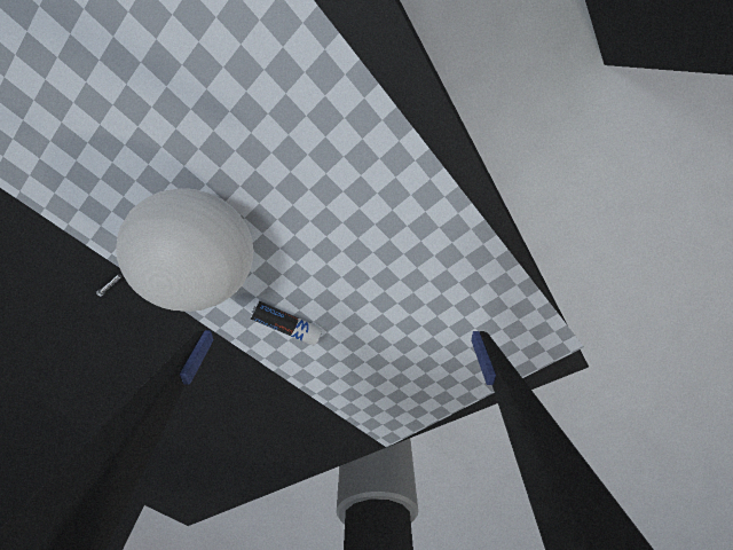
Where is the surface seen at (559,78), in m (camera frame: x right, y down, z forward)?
(0.399, -0.406, 0.738)

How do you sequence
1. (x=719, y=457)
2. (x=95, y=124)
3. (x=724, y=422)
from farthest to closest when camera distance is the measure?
(x=719, y=457) → (x=724, y=422) → (x=95, y=124)

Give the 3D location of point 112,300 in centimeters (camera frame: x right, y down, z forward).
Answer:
(-18.5, 1.9, 26.1)

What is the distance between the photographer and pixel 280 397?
31.8cm

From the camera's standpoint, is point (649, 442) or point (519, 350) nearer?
point (519, 350)

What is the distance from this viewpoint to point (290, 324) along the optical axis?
0.830 ft

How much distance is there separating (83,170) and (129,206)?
0.030m

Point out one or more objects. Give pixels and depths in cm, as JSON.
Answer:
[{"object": "battery", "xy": [285, 323], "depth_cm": 25.2}, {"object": "bolt", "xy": [108, 285], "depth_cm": 24.9}, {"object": "ball", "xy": [184, 250], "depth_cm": 16.6}]

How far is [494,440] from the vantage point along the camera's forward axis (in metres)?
1.416

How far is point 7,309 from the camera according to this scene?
0.872 ft

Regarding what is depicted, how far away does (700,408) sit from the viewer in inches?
51.43

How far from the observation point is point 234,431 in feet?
1.133

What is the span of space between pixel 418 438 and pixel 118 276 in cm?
138.3

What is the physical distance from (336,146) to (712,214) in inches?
44.67

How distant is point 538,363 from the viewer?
0.290m

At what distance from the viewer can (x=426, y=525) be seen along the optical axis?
5.928ft

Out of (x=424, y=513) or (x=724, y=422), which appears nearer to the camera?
(x=724, y=422)

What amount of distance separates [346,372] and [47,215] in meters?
0.229
